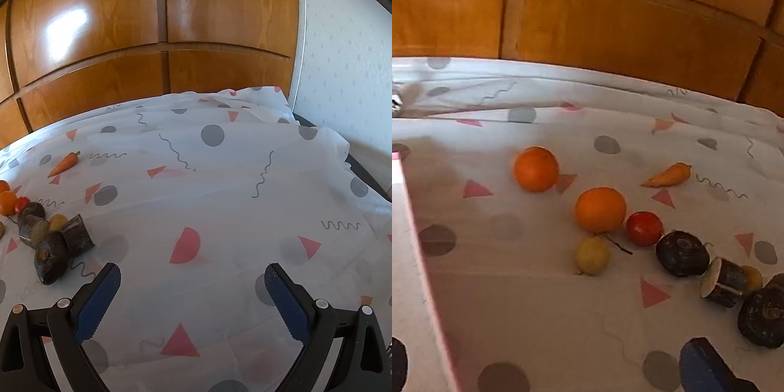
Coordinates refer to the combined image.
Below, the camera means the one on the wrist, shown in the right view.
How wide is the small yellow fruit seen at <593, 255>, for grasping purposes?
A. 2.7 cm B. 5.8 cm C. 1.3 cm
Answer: A.
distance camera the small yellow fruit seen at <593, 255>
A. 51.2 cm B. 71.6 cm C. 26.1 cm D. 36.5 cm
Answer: C.
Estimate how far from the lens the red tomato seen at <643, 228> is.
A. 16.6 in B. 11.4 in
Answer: B.
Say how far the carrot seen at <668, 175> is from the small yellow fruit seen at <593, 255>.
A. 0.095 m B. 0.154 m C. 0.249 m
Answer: B.
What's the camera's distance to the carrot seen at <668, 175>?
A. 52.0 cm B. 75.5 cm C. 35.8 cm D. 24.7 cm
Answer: C.
